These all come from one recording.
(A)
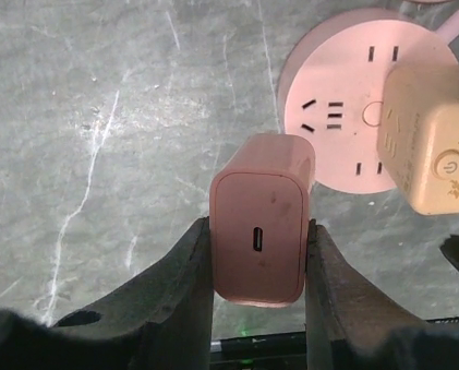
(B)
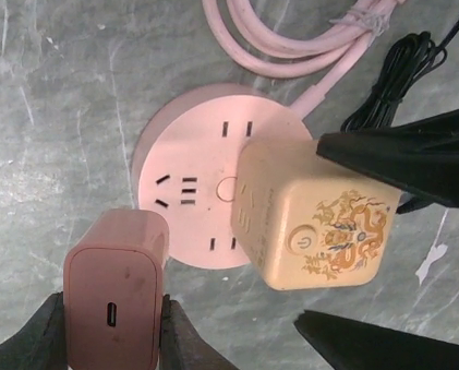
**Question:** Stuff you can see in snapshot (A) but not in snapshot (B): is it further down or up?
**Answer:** Down.

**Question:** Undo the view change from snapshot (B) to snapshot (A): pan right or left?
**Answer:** Right.

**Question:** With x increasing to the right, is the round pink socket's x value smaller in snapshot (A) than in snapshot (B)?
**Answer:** No.

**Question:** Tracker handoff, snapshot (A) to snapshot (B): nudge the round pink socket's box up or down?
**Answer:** Down.

